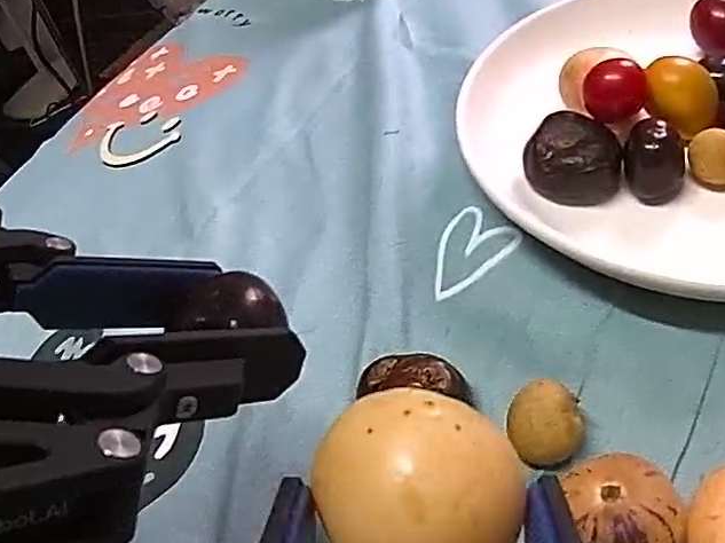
the smooth tan round fruit near <418, 484> is the destination; in depth from the camera, the small red fruit near <615, 86> goes closer
Since the dark wrinkled fruit near <570, 158> won't move, the white plate near <710, 246> must go to the left in the image to meet it.
The side of the image the small red fruit near <615, 86> must move toward to reach the smooth tan round fruit near <418, 484> is the left.
Pushing the smooth tan round fruit near <418, 484> to the white plate near <710, 246> moves it, in depth from the camera, farther
